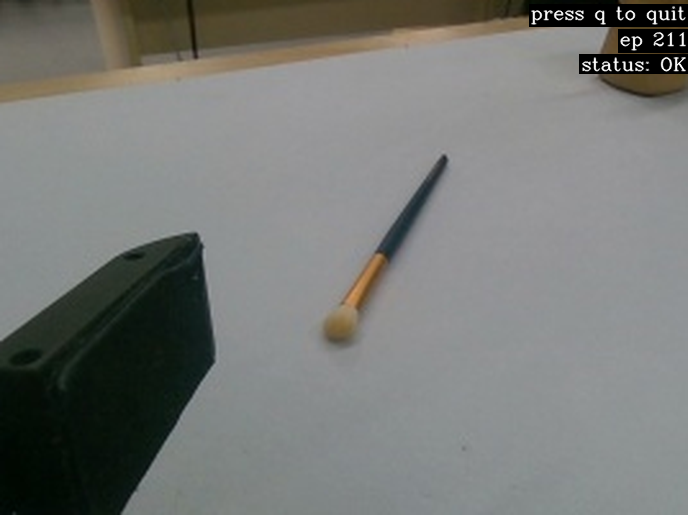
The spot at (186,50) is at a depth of 1.562m.
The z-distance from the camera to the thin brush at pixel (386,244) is 0.242m.
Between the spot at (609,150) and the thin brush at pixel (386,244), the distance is 0.186m.
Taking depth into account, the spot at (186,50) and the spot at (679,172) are 1.486m apart.
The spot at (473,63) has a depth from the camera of 0.466m.
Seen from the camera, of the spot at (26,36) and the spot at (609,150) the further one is the spot at (26,36).
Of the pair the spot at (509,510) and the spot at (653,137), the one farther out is the spot at (653,137).
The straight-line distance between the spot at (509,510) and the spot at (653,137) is 0.298m.
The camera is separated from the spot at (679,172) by 0.311m.
